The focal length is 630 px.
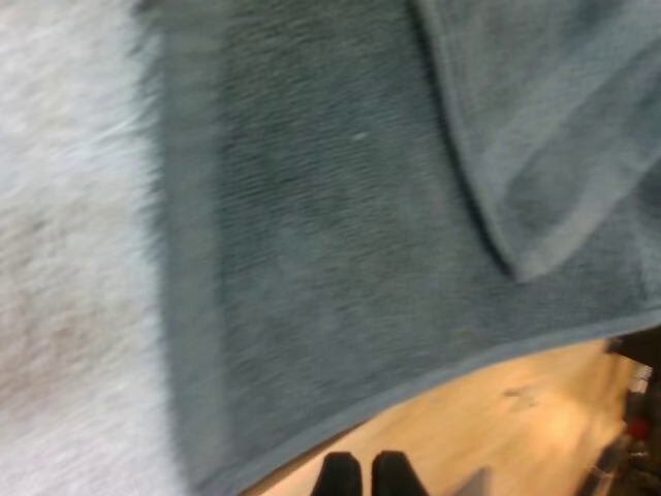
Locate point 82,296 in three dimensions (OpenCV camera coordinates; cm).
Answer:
(-5.4, 0.8, 13.0)

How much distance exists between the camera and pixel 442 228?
0.239 metres

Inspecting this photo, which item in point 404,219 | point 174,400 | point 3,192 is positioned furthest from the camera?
point 404,219

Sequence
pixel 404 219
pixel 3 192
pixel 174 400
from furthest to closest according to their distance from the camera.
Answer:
pixel 404 219, pixel 174 400, pixel 3 192

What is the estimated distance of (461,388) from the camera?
299 mm

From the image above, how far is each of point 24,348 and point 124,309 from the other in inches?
0.86

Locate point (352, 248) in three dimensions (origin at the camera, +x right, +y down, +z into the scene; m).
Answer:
(0.003, -0.003, 0.199)

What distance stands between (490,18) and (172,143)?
13.3 cm

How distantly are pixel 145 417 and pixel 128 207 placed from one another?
5.4 cm

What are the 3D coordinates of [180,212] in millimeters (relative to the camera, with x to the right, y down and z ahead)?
(-37, -11, 144)

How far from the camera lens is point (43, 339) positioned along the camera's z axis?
0.416 feet

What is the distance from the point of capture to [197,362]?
0.533ft

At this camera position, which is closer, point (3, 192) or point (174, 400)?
point (3, 192)

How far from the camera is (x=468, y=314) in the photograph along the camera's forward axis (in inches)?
10.64

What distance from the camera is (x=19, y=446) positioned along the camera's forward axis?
0.424 feet

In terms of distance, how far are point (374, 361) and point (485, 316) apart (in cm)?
7.6

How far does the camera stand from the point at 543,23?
0.252 metres

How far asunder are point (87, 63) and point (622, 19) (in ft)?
0.927

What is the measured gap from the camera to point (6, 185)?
112mm

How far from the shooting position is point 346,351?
0.212 m

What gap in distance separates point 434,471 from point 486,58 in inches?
7.50

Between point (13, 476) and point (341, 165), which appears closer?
point (13, 476)
